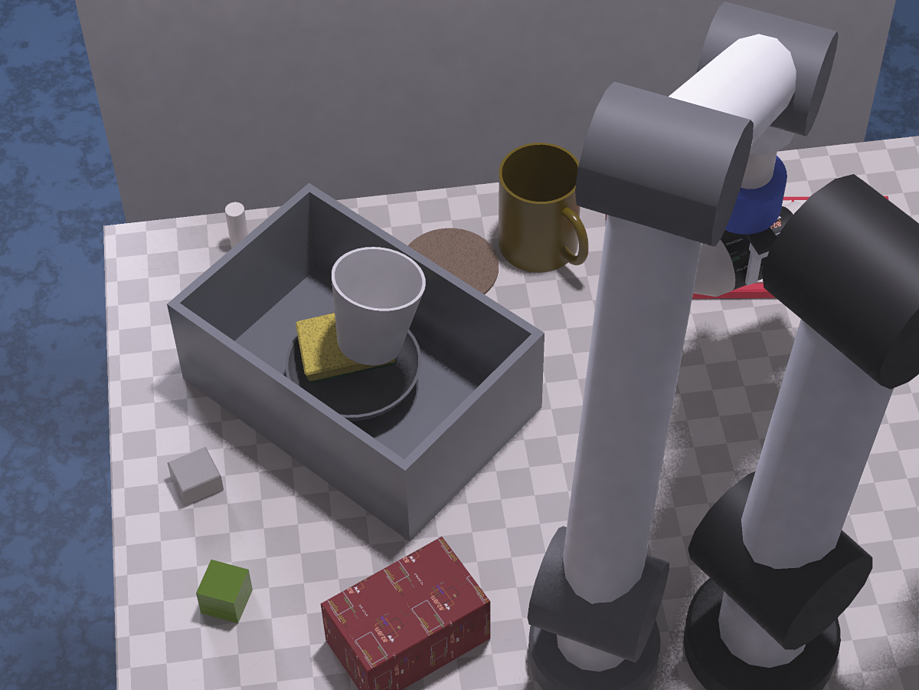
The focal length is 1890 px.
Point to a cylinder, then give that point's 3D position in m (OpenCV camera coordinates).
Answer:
[236,222], at (-0.231, -0.127, 1.961)

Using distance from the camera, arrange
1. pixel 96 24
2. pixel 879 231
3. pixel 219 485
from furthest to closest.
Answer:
pixel 96 24 → pixel 219 485 → pixel 879 231

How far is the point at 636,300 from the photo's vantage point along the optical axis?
1327 millimetres

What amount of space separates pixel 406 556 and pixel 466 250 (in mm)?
420

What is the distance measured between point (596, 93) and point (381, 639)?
91.7 cm

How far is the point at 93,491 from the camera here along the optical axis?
289.3cm

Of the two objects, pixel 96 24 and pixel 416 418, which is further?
pixel 96 24

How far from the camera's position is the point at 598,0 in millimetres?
2203

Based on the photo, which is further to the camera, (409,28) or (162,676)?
(409,28)

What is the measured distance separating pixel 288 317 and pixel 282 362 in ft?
0.187

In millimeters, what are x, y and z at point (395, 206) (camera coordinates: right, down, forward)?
(-69, -148, 2034)

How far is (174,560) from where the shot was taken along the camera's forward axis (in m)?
1.770

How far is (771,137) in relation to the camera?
1595 millimetres

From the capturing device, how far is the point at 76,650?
2.728 metres

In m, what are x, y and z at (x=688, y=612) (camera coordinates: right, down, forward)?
(0.205, 0.239, 1.693)

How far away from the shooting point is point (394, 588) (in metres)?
1.670

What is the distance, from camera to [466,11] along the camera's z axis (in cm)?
218.9

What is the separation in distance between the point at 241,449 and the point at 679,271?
0.663m
